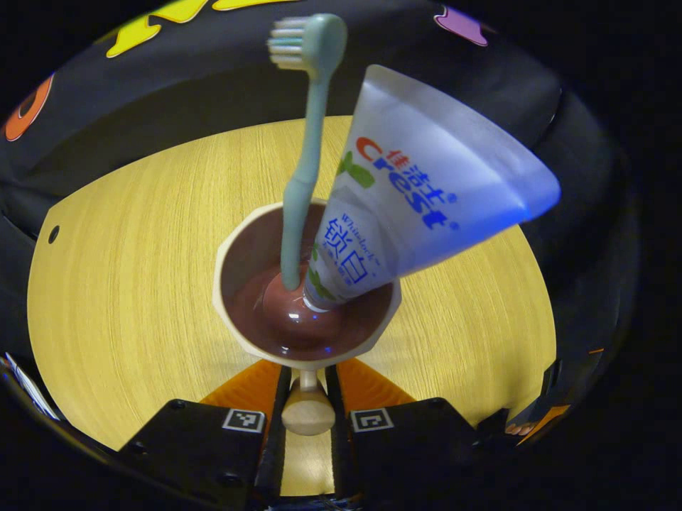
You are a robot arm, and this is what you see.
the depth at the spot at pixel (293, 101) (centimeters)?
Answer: I'd say 29.1 cm.
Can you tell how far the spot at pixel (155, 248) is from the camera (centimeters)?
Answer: It's roughly 25.7 cm from the lens.
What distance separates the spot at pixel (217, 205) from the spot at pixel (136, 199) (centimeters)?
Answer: Best guess: 20.1 cm.
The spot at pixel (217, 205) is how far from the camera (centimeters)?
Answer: I'd say 29.0 cm.
